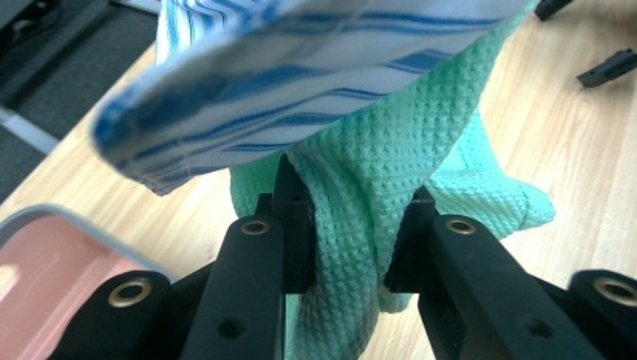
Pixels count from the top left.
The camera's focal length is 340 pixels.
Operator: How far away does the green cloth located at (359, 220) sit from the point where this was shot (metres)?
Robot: 0.079 m
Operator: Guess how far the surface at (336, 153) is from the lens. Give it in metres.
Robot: 0.075 m
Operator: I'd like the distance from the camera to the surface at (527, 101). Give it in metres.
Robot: 0.318 m
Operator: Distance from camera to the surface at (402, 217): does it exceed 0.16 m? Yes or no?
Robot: no
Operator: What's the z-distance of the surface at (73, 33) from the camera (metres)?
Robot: 1.495 m
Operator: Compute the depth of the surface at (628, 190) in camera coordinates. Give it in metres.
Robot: 0.270 m
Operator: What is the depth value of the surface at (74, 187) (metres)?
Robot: 0.340 m
